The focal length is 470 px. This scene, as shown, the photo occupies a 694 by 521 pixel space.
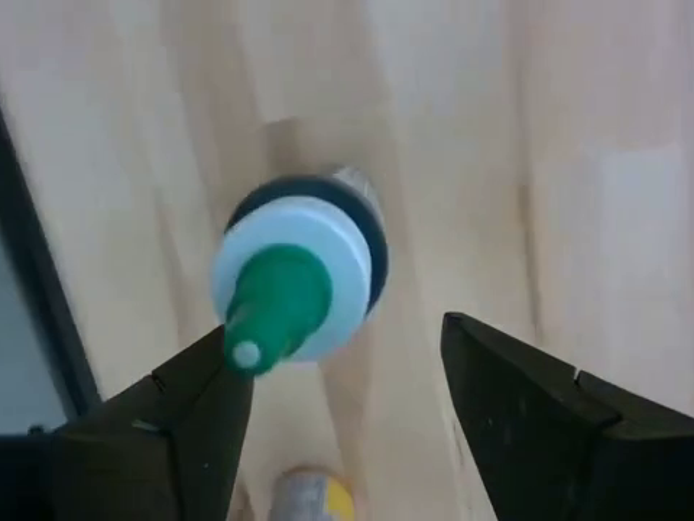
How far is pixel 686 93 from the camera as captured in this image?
151mm

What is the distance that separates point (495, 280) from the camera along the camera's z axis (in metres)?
0.17

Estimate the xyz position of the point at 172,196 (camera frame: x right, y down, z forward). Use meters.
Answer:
(-0.064, -0.024, 0.168)

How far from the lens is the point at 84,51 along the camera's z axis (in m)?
0.16

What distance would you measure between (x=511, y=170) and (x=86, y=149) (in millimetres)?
150

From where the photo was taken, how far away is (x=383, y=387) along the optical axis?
0.18m

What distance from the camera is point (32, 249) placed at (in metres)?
0.17

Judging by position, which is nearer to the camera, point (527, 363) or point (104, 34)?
point (527, 363)

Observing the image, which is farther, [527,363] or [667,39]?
[667,39]

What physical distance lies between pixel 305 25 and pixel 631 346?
157 millimetres

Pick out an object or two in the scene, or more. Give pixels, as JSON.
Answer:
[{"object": "green-tipped bottle", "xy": [286, 284]}]

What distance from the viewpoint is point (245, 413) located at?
92mm

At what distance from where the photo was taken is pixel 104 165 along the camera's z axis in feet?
0.55

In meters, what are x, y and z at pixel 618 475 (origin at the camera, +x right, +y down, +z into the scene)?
(0.031, 0.025, 0.056)

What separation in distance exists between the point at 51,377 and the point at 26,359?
0.042ft

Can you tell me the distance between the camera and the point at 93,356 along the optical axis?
18.7cm

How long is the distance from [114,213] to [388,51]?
0.11 m
